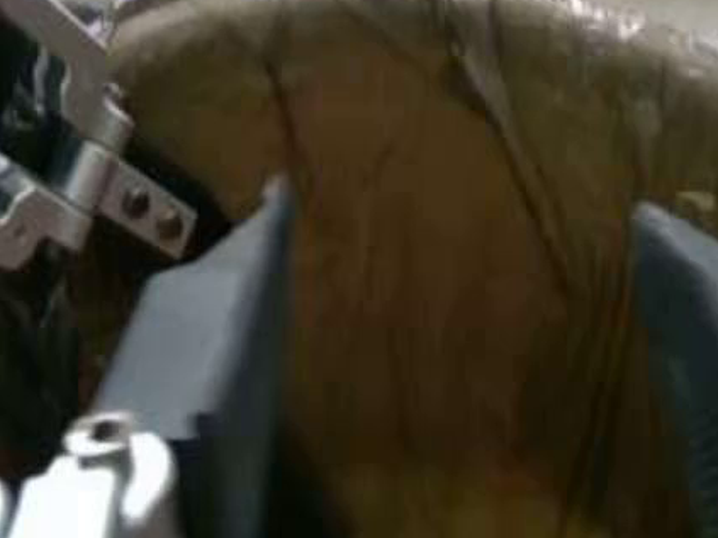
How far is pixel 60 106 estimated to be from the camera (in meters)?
0.193

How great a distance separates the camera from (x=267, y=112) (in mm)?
220

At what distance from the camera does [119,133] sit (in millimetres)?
205

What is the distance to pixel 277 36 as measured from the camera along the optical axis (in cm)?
21.0

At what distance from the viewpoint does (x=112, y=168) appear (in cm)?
20.4

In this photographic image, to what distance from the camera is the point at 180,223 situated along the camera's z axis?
0.219 m

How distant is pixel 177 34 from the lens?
0.683ft

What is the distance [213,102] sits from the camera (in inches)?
8.55
